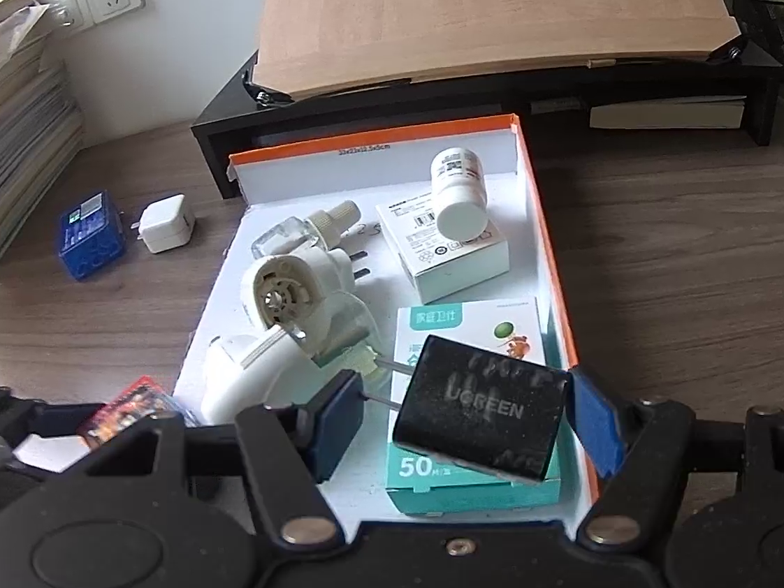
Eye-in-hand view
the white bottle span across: 31 millimeters
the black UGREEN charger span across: 40 millimeters
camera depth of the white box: 295 millimeters
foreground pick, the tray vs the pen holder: the tray
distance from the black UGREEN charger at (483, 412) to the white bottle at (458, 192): 175 millimeters
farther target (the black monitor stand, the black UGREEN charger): the black monitor stand
